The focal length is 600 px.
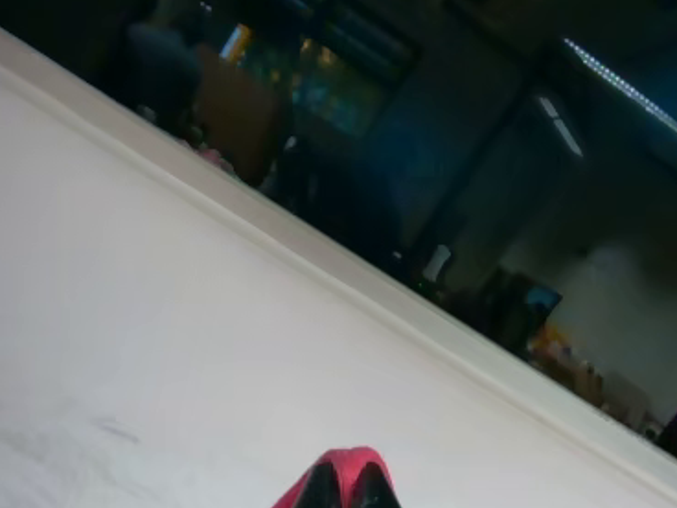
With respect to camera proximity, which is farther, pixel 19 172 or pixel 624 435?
pixel 624 435

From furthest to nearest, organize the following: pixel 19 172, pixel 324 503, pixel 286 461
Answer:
pixel 286 461, pixel 19 172, pixel 324 503

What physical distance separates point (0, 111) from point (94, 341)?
18.2cm

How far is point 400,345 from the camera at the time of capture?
466mm

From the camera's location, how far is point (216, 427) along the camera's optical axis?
47.6cm

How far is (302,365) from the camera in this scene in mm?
469

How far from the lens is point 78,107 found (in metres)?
0.446

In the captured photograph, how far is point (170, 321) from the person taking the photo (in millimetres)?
464

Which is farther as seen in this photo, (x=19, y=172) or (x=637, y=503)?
(x=637, y=503)

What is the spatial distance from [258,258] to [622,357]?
65.35 inches

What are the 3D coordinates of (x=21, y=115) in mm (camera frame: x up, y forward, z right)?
(100, 442, -230)

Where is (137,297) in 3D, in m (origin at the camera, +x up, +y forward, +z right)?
(-0.034, 0.461, -0.155)

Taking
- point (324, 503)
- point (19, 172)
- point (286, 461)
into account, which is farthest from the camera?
point (286, 461)

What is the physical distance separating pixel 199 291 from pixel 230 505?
7.13 inches

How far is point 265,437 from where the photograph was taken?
47.7 cm

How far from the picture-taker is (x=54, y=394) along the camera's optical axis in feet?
1.549

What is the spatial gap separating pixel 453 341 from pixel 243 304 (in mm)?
167

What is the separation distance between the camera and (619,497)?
1.591ft

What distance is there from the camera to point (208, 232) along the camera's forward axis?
45.4 centimetres

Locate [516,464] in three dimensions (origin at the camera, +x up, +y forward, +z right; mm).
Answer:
(-174, 480, 146)

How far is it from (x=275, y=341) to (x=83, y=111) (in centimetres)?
22.2

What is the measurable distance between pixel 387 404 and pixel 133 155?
0.272m

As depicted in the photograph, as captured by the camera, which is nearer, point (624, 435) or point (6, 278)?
point (6, 278)
